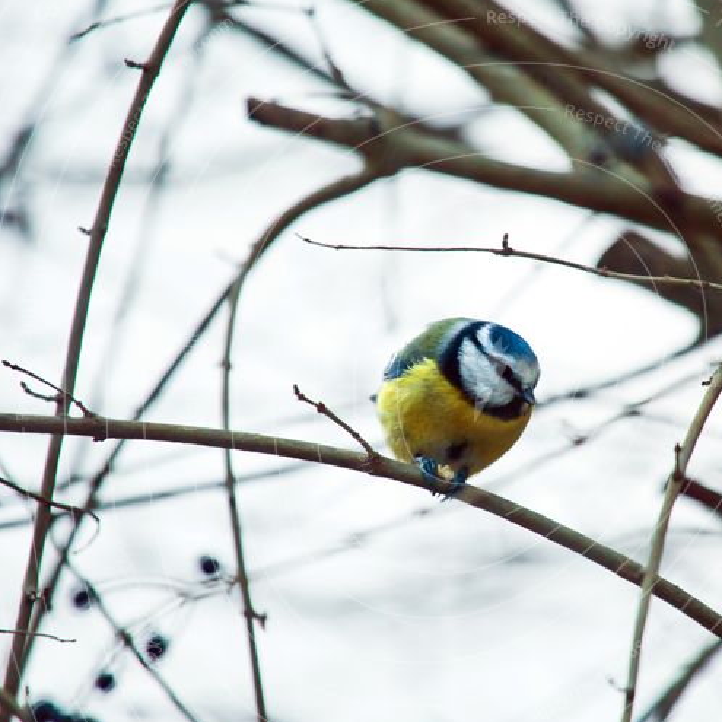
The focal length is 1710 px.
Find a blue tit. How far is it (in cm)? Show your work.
Location: (457, 397)
Edge pixels: (406, 461), (512, 331)
Apparent span = √((512 - 406)² + (461 - 331)²) = 168 px
Actual span ≈ 6.5 cm
Depth = focal length · actual span / apparent span = 1710 · 6.5 / 168 = 66.2 cm
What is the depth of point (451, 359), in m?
0.661
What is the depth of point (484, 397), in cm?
65.9
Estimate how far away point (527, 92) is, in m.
0.659
